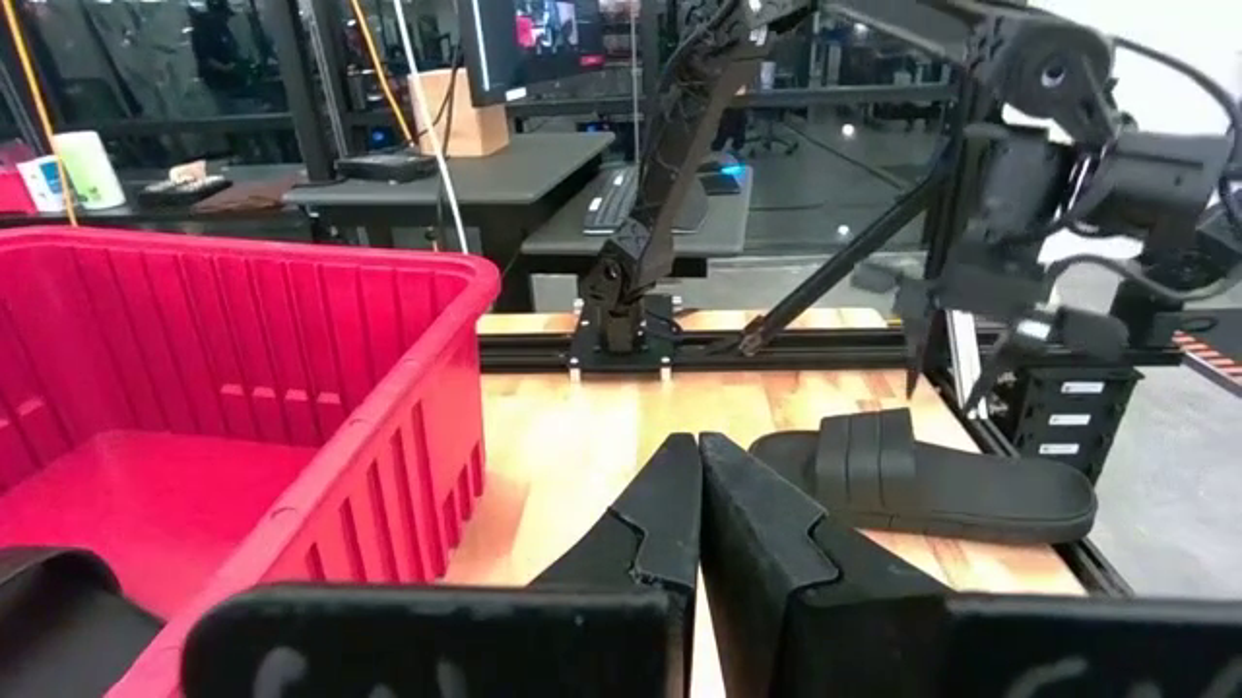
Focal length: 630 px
the black slide at 889,483 distance to camera (cm):
48.7
the strap at 864,448 real width (cm):
7.3
